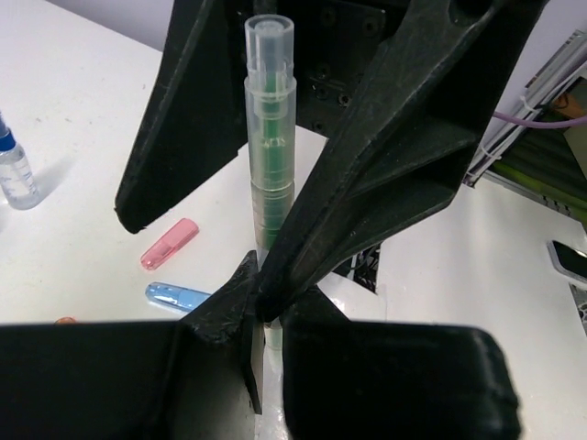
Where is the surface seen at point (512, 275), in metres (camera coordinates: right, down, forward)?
(0.382, 0.091, 0.623)

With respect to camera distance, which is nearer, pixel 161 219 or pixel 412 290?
pixel 161 219

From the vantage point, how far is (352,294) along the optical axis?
1.603ft

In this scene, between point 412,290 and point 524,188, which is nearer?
point 412,290

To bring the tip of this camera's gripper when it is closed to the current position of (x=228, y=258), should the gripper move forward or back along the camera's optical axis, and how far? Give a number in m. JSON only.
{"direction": "forward", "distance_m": 0.315}

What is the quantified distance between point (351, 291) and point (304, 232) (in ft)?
1.402

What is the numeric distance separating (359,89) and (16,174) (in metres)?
0.434

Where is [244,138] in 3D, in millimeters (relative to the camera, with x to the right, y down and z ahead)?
(-19, -32, 136)

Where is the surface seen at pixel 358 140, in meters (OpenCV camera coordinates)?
(0.014, -0.018, 0.078)

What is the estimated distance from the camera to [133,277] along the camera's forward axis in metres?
0.410

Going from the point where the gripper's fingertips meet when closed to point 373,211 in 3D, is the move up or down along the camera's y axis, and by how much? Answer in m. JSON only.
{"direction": "up", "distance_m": 0.020}

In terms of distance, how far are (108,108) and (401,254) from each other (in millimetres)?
517

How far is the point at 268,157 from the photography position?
7.3 cm

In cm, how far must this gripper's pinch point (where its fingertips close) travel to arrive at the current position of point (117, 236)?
35.4

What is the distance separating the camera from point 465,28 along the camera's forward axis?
7.0cm

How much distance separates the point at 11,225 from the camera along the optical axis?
1.325 feet

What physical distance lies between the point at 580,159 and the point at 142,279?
156.60 inches

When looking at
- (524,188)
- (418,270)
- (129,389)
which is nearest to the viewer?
(129,389)

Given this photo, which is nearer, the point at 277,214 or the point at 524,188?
the point at 277,214

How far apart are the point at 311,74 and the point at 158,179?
6.6cm

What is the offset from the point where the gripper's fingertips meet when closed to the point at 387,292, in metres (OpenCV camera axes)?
(0.141, 0.083, 0.366)

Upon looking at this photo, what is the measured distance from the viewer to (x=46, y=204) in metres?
0.431

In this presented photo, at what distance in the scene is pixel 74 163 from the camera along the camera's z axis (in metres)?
0.480

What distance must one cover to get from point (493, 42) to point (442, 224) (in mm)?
606

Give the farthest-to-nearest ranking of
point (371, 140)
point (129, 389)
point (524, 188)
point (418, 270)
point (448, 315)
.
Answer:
point (524, 188) → point (418, 270) → point (448, 315) → point (371, 140) → point (129, 389)

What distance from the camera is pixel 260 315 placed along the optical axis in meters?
0.091

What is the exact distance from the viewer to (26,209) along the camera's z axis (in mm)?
418
